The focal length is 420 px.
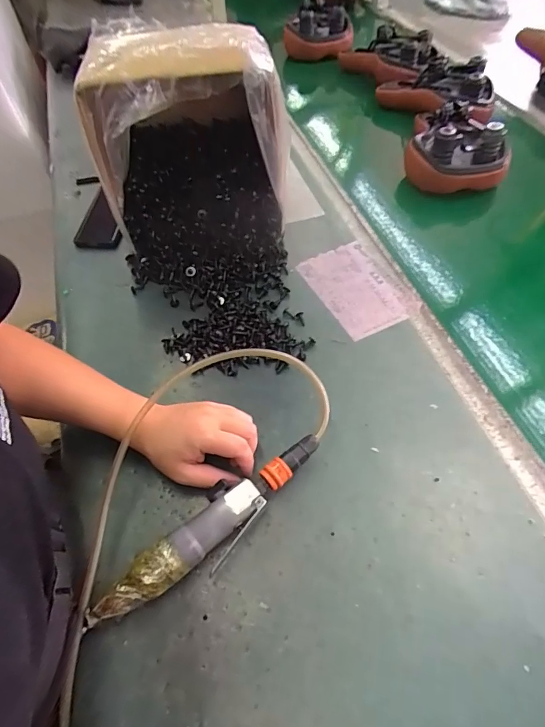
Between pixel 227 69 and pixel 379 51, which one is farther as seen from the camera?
pixel 379 51

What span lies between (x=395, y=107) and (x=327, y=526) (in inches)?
40.19

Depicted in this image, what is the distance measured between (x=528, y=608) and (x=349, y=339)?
361mm

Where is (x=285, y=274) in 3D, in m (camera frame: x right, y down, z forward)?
(0.020, -0.146, 0.688)

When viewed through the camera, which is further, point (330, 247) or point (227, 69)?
point (330, 247)

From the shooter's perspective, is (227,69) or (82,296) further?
(82,296)

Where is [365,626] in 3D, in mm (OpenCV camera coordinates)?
(89, 251, 403)

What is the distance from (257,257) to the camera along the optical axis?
0.69 metres

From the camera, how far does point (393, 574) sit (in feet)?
1.41

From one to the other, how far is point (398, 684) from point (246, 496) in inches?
8.35

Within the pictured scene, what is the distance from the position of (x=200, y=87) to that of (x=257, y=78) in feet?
0.26

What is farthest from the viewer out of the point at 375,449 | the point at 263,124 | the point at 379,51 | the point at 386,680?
the point at 379,51

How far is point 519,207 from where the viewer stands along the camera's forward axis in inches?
43.11

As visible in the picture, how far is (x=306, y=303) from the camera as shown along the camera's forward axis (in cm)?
64.5

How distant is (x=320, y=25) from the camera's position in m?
1.16

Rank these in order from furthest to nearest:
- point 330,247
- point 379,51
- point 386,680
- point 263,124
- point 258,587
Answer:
point 379,51 → point 330,247 → point 263,124 → point 258,587 → point 386,680

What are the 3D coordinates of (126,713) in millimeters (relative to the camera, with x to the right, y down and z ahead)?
(-127, 304, 367)

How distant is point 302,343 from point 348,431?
143 mm

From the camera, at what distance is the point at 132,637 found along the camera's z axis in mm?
400

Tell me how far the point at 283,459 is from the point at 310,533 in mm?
83

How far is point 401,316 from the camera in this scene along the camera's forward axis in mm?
633

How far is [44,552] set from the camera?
0.32m

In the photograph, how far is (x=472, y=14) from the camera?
52.36 inches
